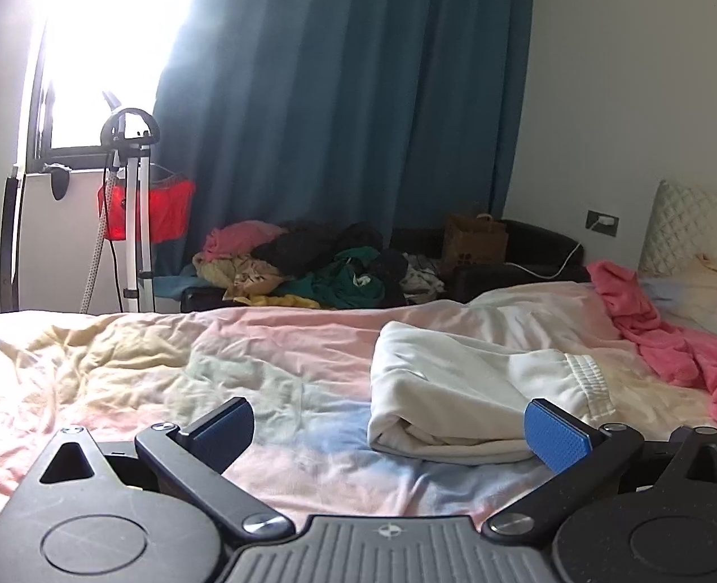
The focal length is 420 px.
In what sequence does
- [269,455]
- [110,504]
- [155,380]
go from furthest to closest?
[155,380]
[269,455]
[110,504]

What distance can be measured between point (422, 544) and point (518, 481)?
19.34 inches

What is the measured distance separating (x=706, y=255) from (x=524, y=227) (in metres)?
0.974

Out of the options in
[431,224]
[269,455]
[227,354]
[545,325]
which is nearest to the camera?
[269,455]

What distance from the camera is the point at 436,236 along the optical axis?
2055 mm

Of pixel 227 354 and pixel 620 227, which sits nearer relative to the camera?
pixel 227 354

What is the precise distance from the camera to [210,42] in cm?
144.4

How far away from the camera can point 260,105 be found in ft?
5.317

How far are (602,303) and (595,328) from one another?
0.098m

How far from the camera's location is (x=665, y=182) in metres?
1.221

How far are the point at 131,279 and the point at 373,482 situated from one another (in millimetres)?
1083

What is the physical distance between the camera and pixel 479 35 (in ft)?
5.997

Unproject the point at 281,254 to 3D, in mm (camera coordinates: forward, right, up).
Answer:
(1542, -287, 138)

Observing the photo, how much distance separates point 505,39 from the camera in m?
1.880

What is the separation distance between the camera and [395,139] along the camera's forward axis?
186.0 centimetres

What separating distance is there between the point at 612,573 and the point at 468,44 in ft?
7.390

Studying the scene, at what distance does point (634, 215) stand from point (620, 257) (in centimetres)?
19.0

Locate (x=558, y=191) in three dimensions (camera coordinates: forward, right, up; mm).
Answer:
(1849, 968, 496)

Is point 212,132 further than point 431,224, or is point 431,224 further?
point 431,224

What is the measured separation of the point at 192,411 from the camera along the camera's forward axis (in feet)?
1.782

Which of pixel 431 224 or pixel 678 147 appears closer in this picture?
pixel 678 147

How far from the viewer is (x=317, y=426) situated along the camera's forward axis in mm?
550

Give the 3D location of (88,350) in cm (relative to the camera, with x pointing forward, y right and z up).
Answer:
(60.9, -46.5, -9.7)
